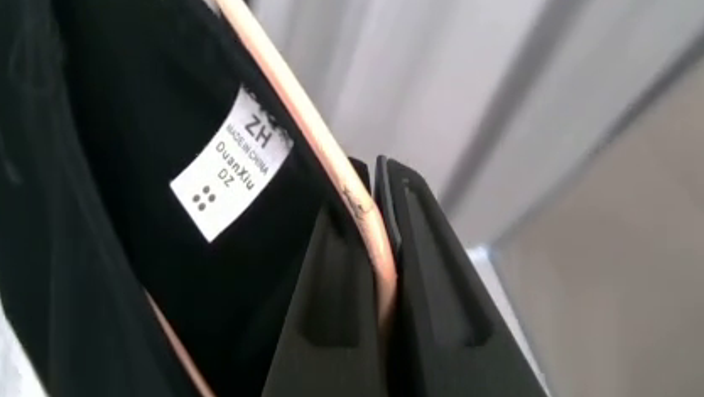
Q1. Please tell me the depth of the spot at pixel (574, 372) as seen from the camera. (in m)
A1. Roughly 1.338 metres.

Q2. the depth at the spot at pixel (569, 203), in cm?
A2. Roughly 136.8 centimetres.

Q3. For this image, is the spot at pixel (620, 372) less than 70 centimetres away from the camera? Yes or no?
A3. No.

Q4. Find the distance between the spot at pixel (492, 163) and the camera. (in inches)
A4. Roughly 47.2 inches.

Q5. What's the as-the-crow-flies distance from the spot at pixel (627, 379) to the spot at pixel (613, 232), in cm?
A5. Roughly 32.6 centimetres.

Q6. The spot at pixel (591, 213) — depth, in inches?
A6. Roughly 51.8 inches.

